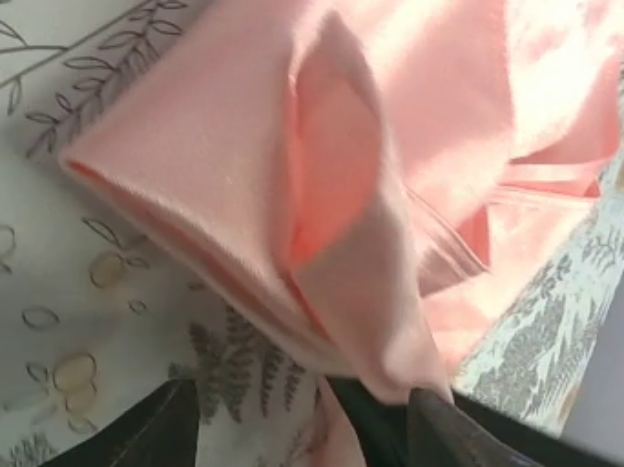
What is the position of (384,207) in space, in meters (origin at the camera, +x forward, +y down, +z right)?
(0.132, -0.005, 0.013)

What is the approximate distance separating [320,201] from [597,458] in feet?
0.285

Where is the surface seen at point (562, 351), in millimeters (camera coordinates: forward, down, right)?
(528, 88, 188)

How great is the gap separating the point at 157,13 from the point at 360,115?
44 mm

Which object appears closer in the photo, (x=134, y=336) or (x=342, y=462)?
(x=134, y=336)

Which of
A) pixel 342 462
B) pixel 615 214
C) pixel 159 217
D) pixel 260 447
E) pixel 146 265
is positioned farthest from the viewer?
pixel 615 214

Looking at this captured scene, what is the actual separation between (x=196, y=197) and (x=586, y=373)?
625 millimetres

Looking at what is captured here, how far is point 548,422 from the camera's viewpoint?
1.903ft

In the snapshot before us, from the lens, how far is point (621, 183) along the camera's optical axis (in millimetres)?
489

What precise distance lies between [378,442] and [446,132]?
0.089 metres

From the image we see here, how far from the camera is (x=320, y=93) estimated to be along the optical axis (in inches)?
5.53

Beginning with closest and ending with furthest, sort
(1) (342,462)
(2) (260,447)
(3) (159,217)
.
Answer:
(3) (159,217)
(2) (260,447)
(1) (342,462)

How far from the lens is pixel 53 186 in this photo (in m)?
0.136

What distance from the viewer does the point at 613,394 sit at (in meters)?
0.659

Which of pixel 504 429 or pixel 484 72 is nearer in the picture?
pixel 504 429

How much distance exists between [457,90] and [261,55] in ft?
0.280

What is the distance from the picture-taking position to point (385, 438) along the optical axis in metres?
0.186

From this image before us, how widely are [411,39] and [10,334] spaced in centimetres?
11.9

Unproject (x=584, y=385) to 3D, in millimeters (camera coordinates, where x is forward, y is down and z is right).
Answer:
(673, 146, 261)

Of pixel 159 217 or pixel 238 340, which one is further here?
pixel 238 340

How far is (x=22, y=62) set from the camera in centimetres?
12.4

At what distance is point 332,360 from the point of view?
0.538 feet

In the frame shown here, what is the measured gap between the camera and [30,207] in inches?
5.23
